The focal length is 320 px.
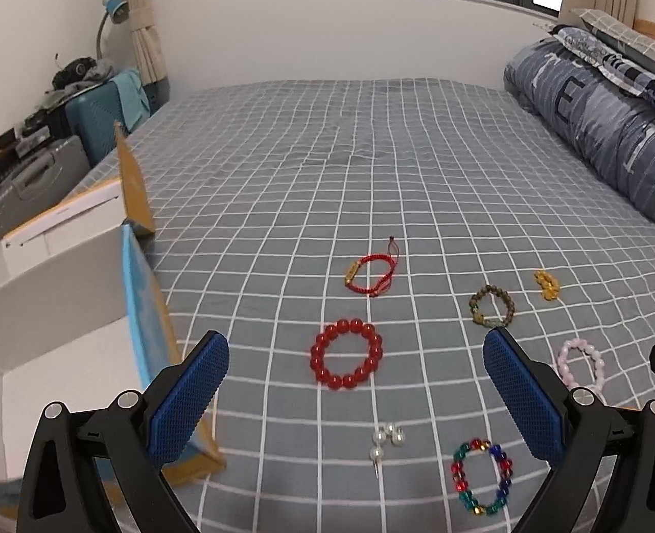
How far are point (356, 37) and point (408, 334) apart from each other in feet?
3.67

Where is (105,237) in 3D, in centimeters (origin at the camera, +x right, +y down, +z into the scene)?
(-24.3, -2.7, 27.9)

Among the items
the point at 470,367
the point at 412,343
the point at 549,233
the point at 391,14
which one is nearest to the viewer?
the point at 470,367

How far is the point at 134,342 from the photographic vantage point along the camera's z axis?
0.607ft

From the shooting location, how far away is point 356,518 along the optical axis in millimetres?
186

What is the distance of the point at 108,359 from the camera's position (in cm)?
29.9

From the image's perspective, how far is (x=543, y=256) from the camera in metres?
0.38

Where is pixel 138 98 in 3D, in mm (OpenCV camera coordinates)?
(-778, -646, 961)

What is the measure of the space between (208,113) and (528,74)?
3.754 ft

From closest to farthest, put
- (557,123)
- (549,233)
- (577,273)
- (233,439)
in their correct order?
1. (233,439)
2. (577,273)
3. (549,233)
4. (557,123)

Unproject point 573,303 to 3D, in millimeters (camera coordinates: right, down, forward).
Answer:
(315, 53, 313)

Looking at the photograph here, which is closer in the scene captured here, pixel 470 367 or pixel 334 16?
pixel 470 367

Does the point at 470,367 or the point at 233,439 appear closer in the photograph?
the point at 233,439

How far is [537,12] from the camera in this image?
2.347ft

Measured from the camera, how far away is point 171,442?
2.66 inches

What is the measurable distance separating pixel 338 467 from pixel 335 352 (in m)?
0.12

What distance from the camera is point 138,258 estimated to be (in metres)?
0.29

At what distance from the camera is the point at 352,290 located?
36.7 cm

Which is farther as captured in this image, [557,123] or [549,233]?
[557,123]

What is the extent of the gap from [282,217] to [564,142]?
2.987 feet

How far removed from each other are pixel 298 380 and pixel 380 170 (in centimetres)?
47.5

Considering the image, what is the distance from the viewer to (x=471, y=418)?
9.39 inches

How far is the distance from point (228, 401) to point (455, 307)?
0.862ft
